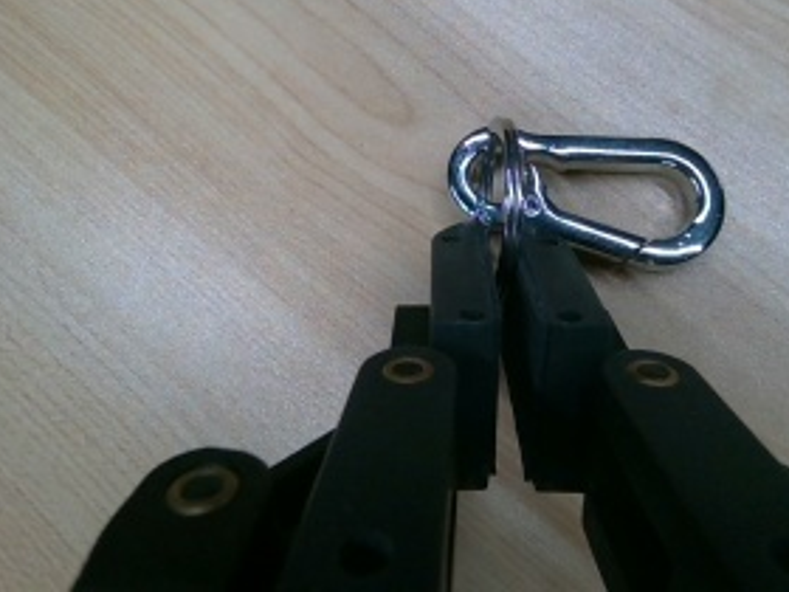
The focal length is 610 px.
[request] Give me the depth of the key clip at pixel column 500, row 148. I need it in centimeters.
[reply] about 9.8cm
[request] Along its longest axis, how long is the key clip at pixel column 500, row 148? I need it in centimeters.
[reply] about 4.8cm
